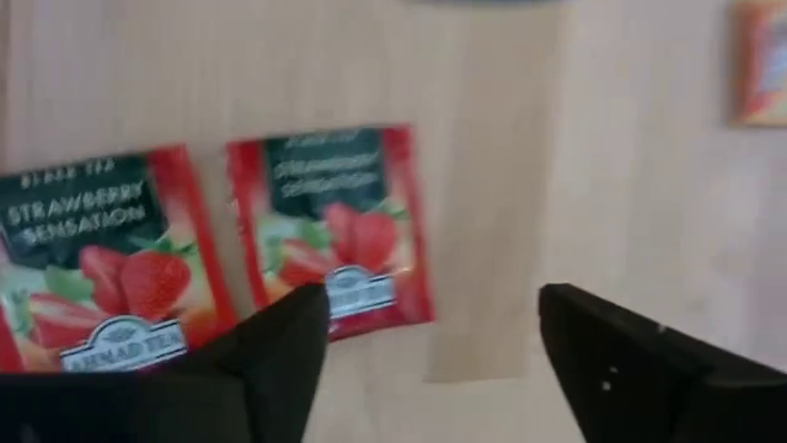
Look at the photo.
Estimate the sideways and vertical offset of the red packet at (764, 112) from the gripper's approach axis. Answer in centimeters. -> 17.6 cm to the right; 3.7 cm up
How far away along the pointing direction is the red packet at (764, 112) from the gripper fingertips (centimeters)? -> 11.1 cm
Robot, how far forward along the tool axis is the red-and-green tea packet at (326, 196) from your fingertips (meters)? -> 0.039 m
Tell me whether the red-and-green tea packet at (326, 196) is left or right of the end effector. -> left
